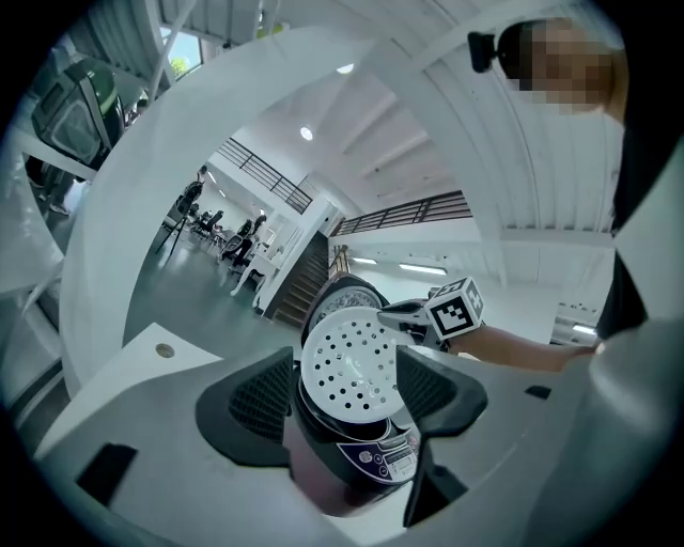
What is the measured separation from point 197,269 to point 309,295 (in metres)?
2.18

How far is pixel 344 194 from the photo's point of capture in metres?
6.23

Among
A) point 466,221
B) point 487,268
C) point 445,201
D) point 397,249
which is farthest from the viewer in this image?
point 397,249

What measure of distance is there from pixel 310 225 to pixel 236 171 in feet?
14.80

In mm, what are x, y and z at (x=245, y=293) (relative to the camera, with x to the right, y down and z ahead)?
(-1837, 416, 2644)

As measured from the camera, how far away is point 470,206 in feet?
4.65

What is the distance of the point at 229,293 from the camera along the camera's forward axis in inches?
88.35

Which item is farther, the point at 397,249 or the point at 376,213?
the point at 376,213

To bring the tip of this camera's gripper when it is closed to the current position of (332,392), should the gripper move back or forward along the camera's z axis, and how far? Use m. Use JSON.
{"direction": "forward", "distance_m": 0.145}

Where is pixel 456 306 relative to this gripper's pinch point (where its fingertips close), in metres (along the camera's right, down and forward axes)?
(0.157, 0.000, 0.100)

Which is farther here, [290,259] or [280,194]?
[280,194]

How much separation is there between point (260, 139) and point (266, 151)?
495 millimetres

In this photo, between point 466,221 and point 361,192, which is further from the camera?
point 361,192

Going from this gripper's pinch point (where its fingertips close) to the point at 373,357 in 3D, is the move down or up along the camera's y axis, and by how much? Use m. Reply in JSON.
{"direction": "down", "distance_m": 0.120}

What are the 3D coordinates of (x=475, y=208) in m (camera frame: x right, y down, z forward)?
(1.402, -0.673, 1.415)

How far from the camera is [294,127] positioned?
4390 mm

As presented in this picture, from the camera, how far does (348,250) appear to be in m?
5.25

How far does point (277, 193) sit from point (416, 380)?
6448mm

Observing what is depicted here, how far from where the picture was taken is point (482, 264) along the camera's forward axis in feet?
7.96

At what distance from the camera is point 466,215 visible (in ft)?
7.45

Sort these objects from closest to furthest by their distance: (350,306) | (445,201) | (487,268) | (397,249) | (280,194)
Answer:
1. (350,306)
2. (487,268)
3. (445,201)
4. (397,249)
5. (280,194)

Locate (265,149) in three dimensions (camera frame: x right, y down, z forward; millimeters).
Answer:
(-2858, -4325, 4567)

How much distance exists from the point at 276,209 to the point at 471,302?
611.2 centimetres

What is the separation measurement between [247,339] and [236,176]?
5.54 meters

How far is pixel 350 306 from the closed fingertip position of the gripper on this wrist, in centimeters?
33.7

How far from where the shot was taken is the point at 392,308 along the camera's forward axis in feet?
1.14

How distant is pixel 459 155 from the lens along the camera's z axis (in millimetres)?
1081
